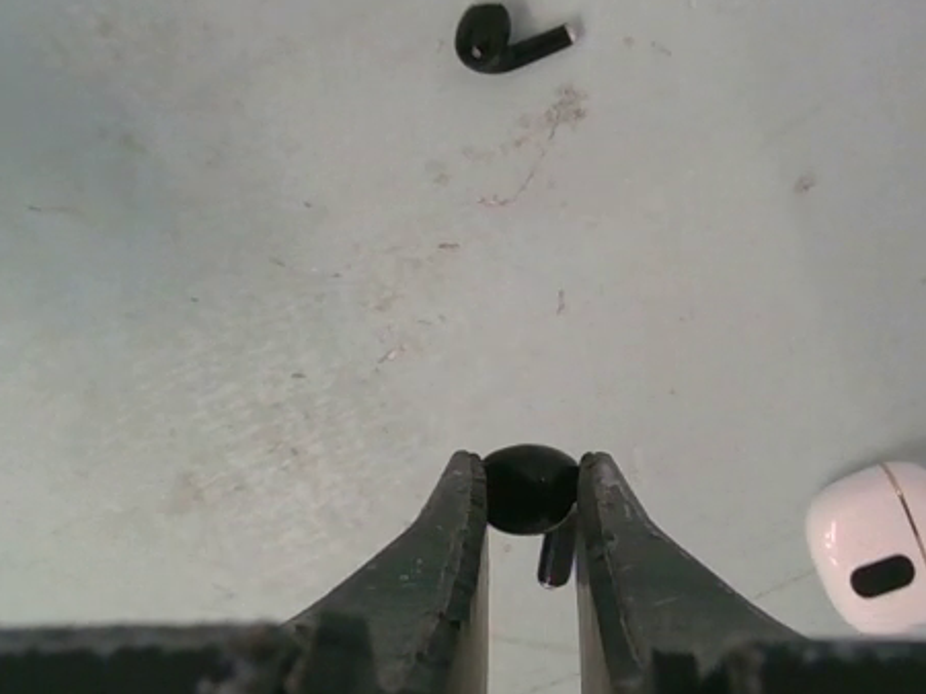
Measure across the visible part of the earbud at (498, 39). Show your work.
True size ≈ 3.1 cm
Opposite edges: (456, 39), (573, 39)
Size in pixels = 573 - 456 = 117 px
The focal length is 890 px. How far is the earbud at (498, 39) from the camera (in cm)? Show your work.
Depth = focal length × true size / size in pixels = 890 × 3.1 / 117 = 23.6 cm
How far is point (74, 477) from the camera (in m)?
0.287
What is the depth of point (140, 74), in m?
0.247
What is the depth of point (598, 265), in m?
0.261
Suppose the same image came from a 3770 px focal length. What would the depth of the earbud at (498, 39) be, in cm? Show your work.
Depth = focal length × true size / size in pixels = 3770 × 3.1 / 117 = 99.9 cm
